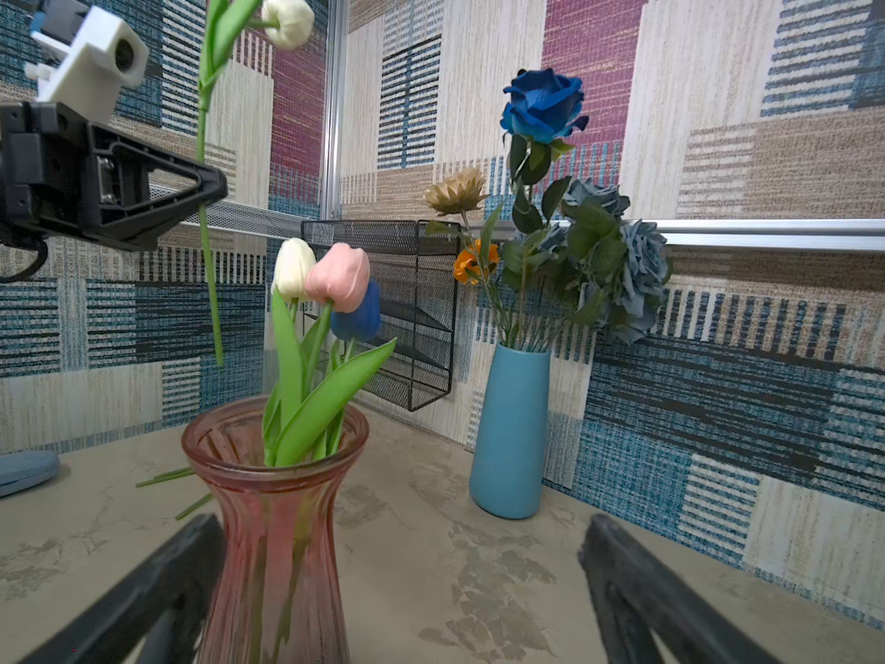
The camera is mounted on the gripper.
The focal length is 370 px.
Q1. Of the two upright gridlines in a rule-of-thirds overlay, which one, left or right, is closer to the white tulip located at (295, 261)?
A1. Left

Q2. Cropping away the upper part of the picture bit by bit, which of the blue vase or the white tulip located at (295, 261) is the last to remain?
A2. The blue vase

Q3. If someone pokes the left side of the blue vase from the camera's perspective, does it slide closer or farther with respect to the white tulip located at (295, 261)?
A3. Farther

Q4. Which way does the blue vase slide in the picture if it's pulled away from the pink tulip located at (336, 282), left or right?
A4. Right

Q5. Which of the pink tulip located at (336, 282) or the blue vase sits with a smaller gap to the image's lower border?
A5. The blue vase

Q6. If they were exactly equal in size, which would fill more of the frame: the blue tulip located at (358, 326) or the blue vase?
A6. The blue tulip

